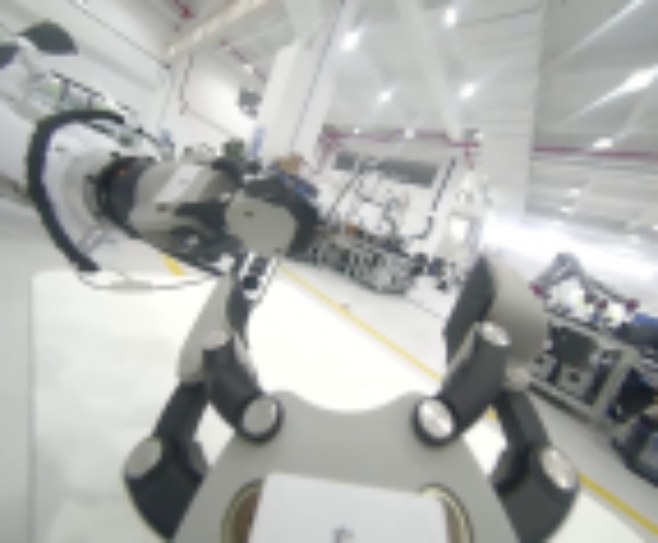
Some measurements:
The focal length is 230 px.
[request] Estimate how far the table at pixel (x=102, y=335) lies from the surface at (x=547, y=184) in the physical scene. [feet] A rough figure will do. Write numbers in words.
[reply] twenty-six feet
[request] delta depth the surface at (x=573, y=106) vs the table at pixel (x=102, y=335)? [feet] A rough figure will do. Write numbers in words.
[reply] thirteen feet
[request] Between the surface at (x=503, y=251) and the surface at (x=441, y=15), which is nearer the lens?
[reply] the surface at (x=441, y=15)
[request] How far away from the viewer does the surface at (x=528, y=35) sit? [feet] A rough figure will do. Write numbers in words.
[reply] eleven feet
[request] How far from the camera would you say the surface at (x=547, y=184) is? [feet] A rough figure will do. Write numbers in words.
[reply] nineteen feet
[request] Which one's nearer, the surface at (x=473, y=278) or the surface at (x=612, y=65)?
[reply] the surface at (x=473, y=278)
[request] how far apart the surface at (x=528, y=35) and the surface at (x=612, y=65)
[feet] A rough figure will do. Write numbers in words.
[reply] five feet
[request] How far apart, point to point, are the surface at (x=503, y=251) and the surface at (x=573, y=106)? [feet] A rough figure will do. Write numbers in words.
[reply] eleven feet
